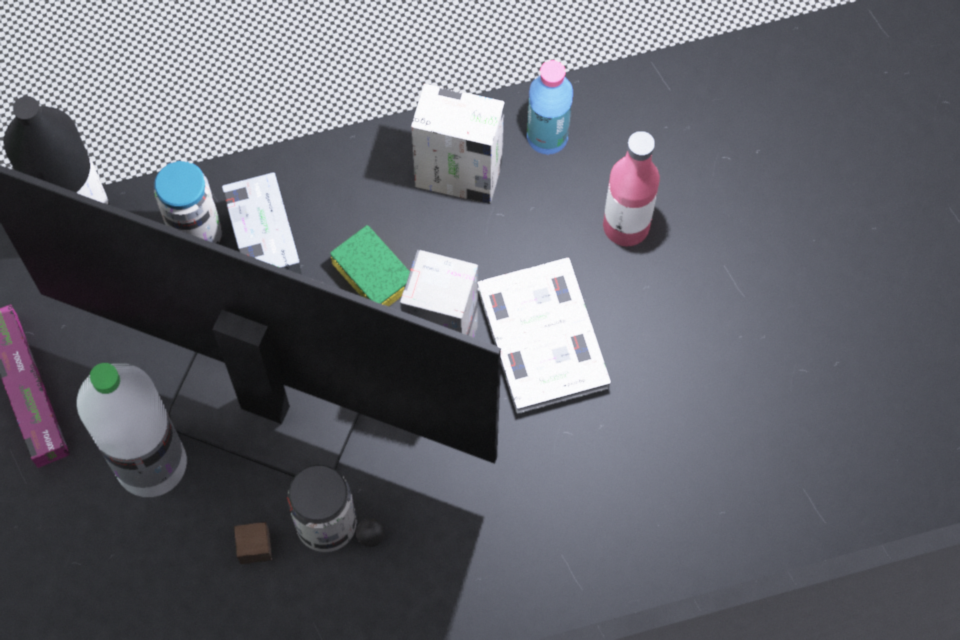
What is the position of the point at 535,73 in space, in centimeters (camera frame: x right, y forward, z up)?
(10.5, 349.7, 46.4)

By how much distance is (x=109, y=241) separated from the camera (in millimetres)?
1988

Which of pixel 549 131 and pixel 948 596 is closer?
pixel 948 596

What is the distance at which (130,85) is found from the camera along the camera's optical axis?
3484 mm

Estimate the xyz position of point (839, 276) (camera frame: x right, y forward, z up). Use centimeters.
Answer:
(45.9, 237.0, 5.6)

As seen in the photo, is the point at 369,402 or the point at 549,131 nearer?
the point at 369,402

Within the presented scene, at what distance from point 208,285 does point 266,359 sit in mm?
135

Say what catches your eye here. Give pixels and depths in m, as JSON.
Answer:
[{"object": "jar", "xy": [187, 201], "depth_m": 2.237}, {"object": "bottle", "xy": [549, 109], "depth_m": 2.320}]

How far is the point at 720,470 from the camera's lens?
2.274 m

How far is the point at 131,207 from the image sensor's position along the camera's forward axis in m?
2.402

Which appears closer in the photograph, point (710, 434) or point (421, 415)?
point (421, 415)

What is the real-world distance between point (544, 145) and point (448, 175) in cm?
14.1

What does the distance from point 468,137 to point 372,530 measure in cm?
48.7

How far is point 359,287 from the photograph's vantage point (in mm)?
2330

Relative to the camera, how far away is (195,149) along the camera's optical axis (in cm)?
343.5

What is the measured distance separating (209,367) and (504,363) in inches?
14.46

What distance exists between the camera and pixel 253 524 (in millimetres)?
2208

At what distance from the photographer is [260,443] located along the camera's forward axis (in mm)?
2274
